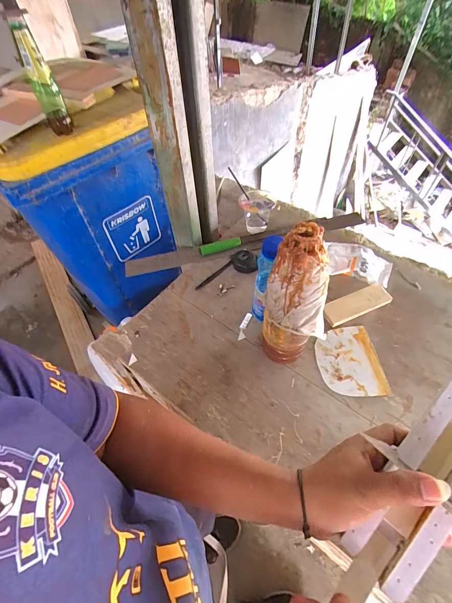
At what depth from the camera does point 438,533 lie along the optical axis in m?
0.234

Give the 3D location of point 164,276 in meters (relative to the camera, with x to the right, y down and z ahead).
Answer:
(-0.240, -0.098, 1.186)

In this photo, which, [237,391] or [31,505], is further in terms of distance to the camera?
[237,391]

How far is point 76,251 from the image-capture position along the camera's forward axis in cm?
103.1

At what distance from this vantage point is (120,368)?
2.068 feet

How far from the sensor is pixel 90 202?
0.911 meters

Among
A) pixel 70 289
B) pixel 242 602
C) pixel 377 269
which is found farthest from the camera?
pixel 70 289

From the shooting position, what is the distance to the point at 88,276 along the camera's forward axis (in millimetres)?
1176

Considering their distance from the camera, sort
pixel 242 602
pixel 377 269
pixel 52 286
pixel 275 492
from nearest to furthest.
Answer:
pixel 275 492 < pixel 377 269 < pixel 242 602 < pixel 52 286

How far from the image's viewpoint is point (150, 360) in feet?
2.039

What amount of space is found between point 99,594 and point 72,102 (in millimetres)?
948

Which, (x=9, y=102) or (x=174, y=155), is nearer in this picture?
(x=174, y=155)

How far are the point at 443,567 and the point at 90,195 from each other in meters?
1.089

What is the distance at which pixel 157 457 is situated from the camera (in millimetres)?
297

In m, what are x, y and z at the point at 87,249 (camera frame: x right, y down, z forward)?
(-0.469, -0.178, 1.022)

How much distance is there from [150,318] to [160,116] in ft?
1.323

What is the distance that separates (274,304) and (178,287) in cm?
34.0

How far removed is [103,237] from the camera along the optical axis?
40.59 inches

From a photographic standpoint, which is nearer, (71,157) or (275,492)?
(275,492)

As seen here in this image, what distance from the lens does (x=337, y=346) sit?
0.625m

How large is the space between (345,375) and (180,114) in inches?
23.27

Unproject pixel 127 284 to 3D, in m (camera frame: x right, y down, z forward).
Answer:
(-0.392, -0.068, 1.196)

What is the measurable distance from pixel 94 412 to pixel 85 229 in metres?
0.816
